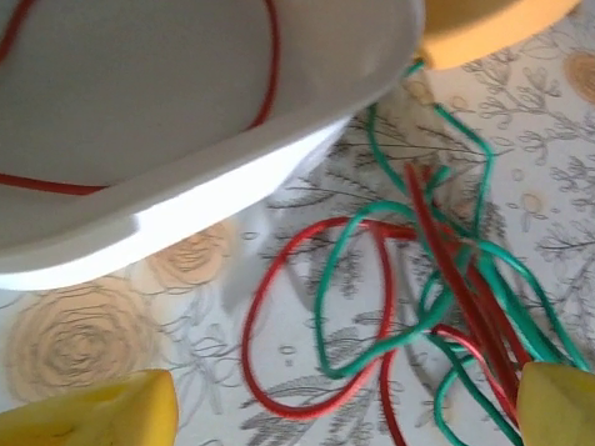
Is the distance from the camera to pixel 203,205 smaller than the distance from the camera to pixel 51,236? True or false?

False

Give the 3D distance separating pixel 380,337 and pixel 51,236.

The segment joining pixel 380,337 and pixel 51,236 has a length of 105 mm.

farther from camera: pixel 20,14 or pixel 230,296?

Of pixel 20,14 and pixel 230,296, the more remote from the camera is pixel 20,14.

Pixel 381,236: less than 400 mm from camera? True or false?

True

